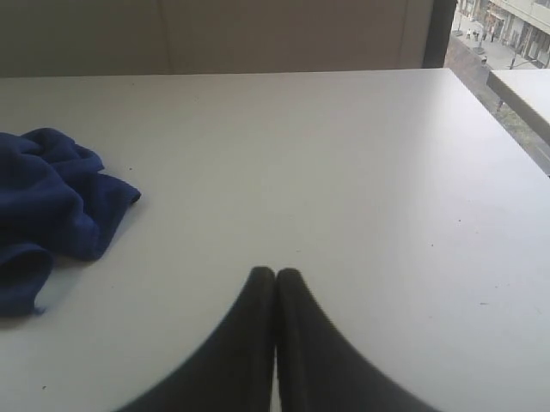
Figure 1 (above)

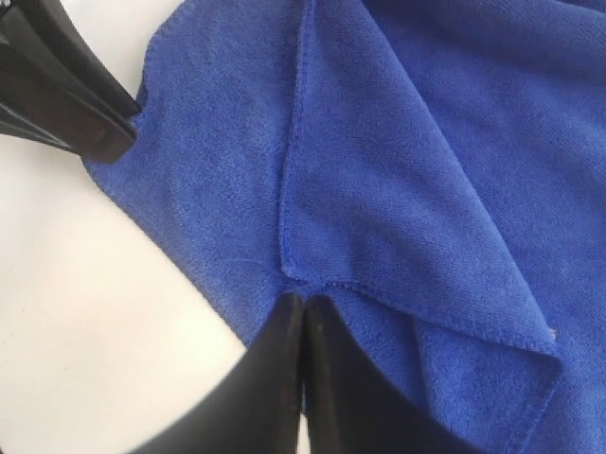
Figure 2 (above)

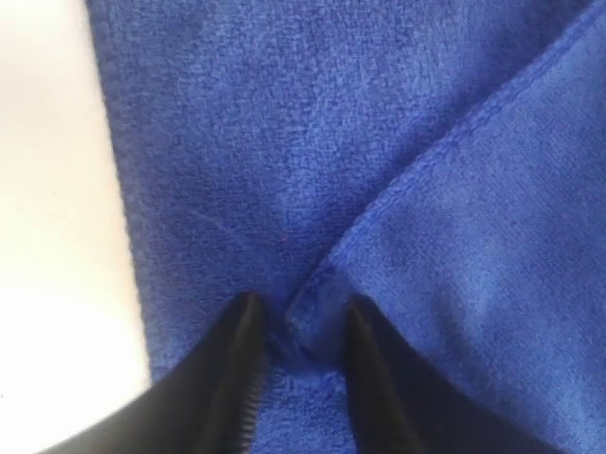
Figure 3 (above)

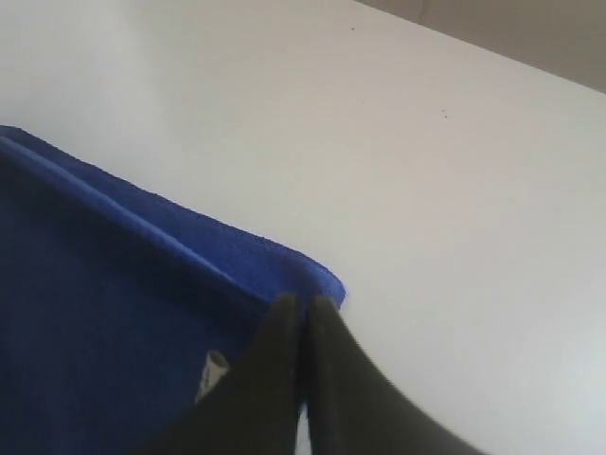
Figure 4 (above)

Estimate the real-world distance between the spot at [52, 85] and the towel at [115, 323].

roughly 21.7 cm

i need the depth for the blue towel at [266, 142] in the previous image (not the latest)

roughly 12.3 cm

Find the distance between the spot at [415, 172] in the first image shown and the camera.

roughly 45.8 cm

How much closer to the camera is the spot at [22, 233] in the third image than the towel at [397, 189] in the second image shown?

9.1 cm

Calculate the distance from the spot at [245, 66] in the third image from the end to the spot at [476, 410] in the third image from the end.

roughly 19.8 cm

